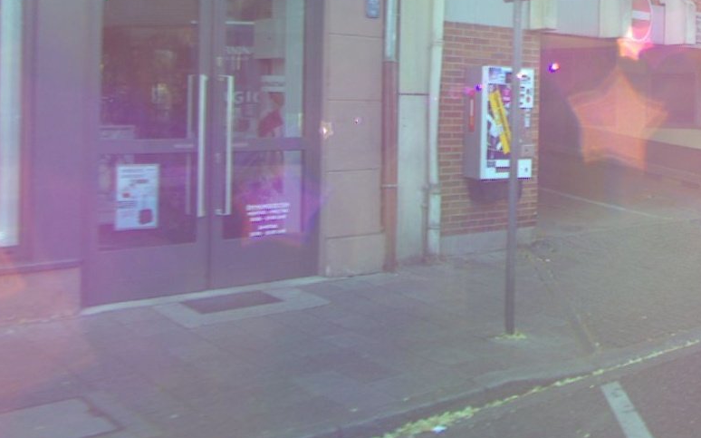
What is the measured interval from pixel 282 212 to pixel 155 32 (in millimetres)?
2601

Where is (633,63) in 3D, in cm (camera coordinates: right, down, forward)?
(505, -264, 1564)

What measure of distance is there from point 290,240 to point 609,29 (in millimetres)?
4616

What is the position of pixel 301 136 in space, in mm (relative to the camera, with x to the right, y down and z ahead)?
(-395, -637, 7234)

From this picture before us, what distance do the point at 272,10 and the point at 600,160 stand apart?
8.33 m

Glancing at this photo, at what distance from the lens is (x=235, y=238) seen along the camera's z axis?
696cm

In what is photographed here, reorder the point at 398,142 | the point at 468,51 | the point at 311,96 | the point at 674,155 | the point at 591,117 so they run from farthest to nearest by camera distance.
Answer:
the point at 591,117, the point at 674,155, the point at 468,51, the point at 398,142, the point at 311,96

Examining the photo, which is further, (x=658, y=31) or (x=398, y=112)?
(x=658, y=31)

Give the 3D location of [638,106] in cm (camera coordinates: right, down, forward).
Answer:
(511, -189, 1563)

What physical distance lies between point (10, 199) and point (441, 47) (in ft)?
12.5

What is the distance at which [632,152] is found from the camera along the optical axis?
51.8 feet

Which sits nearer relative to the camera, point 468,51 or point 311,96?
point 311,96

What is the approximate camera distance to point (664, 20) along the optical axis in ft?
34.1

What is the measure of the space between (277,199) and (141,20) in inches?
155

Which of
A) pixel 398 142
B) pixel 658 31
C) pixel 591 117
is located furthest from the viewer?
pixel 591 117

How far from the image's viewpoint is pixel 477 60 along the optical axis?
8422 millimetres

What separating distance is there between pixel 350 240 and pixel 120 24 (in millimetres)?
5382

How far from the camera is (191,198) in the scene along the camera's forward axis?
689 cm

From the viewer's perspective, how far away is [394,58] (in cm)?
759

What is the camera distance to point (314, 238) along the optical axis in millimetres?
7415

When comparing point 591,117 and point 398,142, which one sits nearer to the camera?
point 398,142

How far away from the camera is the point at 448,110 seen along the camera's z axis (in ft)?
27.0

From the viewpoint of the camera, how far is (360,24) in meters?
7.42
